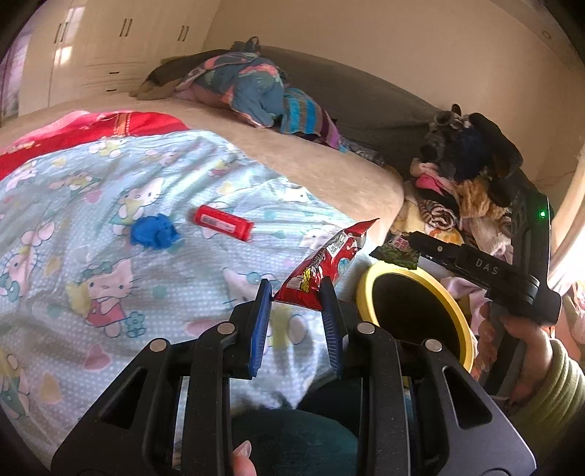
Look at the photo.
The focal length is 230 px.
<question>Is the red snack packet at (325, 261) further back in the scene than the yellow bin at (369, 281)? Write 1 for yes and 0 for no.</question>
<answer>0</answer>
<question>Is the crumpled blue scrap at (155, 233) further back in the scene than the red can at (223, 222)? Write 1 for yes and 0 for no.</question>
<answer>0</answer>
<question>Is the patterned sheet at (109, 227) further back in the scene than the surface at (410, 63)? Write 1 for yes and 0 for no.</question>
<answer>0</answer>
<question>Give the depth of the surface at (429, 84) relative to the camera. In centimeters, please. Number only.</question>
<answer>124.4</answer>
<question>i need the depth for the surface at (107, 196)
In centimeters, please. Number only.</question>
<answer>26.0</answer>
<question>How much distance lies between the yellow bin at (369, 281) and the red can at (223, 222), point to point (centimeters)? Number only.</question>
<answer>23.7</answer>
